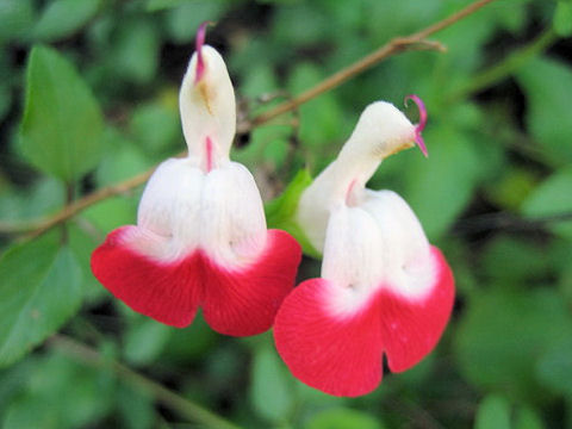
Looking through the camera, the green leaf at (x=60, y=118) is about 10.2cm away.
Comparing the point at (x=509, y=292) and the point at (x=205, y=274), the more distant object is the point at (x=509, y=292).
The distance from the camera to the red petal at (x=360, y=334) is 8.0cm.
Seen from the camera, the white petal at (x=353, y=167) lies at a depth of 8.6cm.
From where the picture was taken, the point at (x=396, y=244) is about 8.2cm away.
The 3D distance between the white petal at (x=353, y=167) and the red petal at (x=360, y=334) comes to 1.5cm.
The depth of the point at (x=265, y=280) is 8.0cm.
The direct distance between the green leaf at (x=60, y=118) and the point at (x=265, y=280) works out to 3.6cm.
